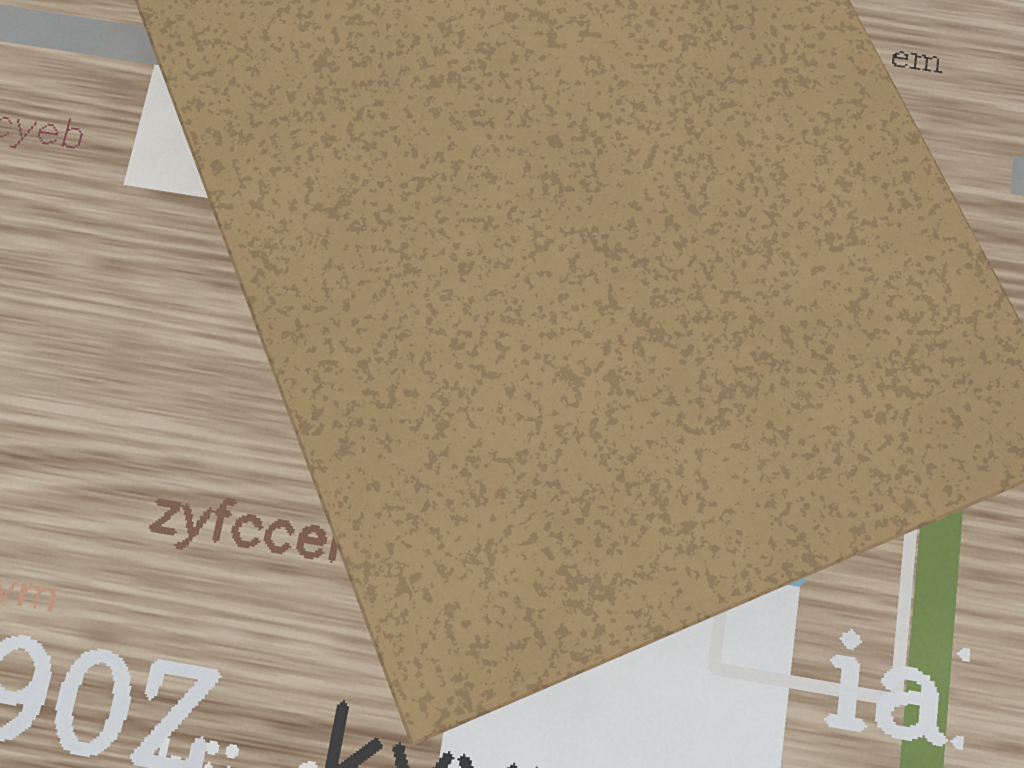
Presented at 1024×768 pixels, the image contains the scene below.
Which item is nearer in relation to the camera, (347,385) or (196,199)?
(347,385)

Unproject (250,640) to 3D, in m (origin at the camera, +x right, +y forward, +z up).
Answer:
(-0.058, 0.213, -0.057)

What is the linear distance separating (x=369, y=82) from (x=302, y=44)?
0.018m

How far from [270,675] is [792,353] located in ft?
0.432

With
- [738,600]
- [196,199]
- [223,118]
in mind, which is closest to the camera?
[738,600]

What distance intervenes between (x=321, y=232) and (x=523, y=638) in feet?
0.305

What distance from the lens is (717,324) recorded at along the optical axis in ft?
0.649

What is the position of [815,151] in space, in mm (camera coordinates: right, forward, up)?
(65, 205, 50)

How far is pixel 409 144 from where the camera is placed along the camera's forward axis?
0.206 m

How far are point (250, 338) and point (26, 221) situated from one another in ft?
0.207

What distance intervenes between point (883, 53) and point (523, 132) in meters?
0.100

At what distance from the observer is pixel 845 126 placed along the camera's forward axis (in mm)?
206

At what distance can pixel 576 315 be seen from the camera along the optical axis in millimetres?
198

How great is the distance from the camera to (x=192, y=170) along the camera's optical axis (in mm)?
234

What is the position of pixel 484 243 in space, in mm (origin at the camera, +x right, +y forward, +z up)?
(-6, 202, 29)

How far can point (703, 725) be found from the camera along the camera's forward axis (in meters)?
0.209

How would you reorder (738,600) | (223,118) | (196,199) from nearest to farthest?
1. (738,600)
2. (223,118)
3. (196,199)

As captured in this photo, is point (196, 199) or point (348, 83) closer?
point (348, 83)

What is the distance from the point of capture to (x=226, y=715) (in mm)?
210

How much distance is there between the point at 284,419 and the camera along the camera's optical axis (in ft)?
0.730

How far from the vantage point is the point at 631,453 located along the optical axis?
19.3 centimetres
